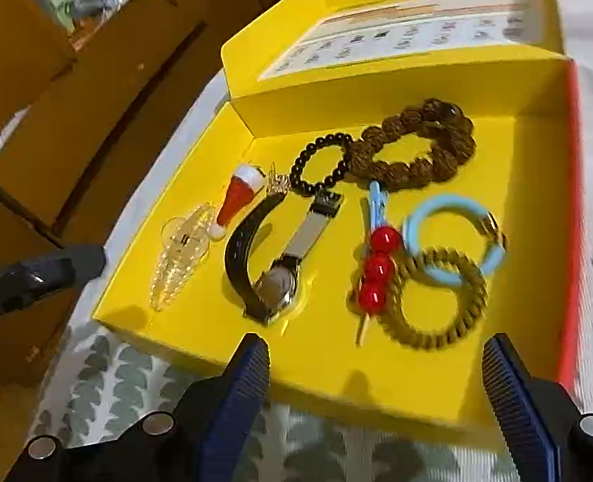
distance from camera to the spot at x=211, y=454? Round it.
Estimated at 7 cm.
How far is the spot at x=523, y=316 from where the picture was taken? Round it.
The spot at x=523, y=316 sits about 20 cm away.
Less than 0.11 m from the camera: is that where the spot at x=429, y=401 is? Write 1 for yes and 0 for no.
0
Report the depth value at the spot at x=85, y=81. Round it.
The camera is 92 cm from the spot at x=85, y=81.
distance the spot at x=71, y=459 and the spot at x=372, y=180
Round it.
It's about 28 cm.
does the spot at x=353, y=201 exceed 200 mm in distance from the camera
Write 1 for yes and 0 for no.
1
